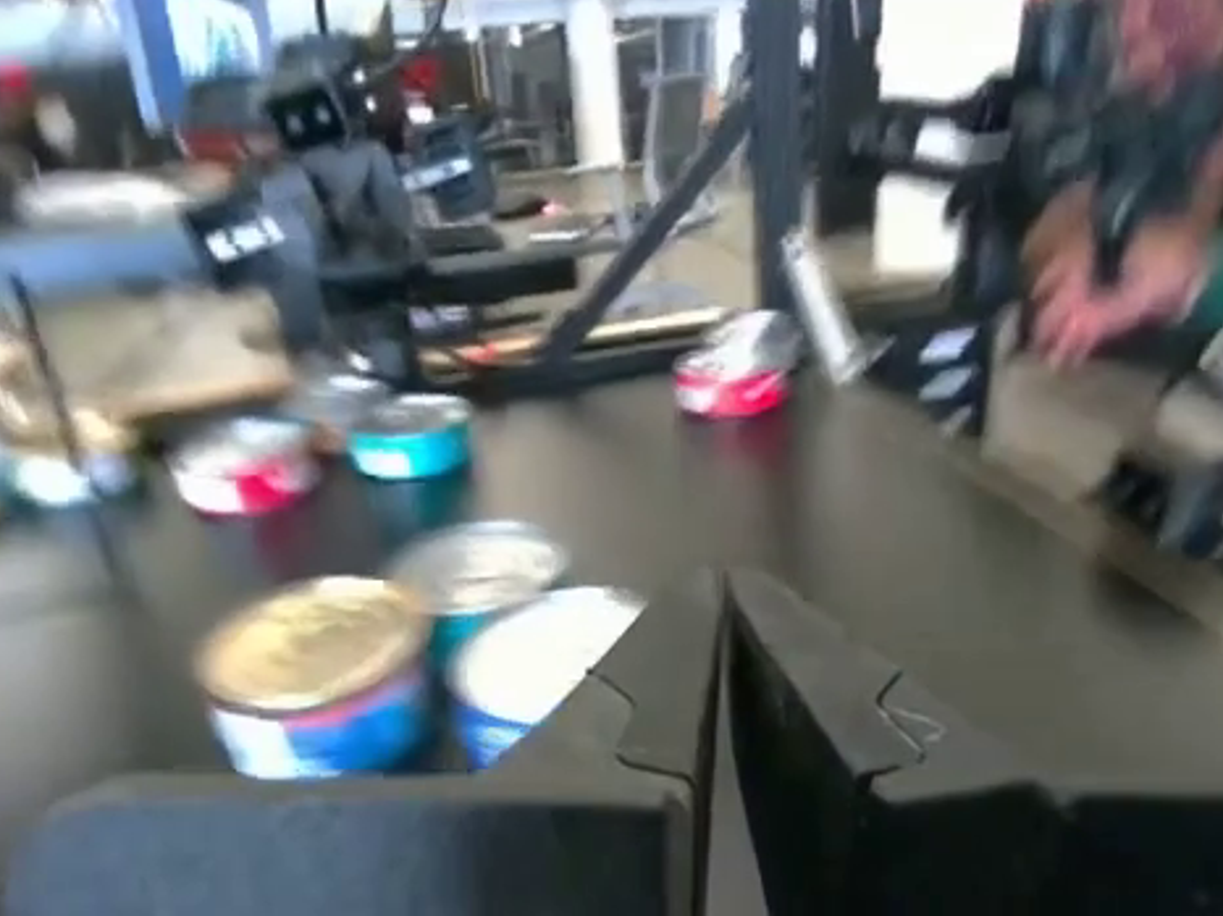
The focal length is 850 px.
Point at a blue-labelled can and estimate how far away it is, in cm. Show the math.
Pixel: (410, 434)
Opposite edges: (350, 437), (468, 437)
Size in the image = 468 − 350 = 118 px
Actual size ≈ 8.0 cm
Distance from the camera = focal length × actual size / size in the image = 850 × 8.0 / 118 = 57.6 cm
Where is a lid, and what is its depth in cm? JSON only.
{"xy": [329, 636], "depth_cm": 34.2}
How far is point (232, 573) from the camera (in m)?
0.481
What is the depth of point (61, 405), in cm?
46.0
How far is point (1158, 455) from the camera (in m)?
0.414
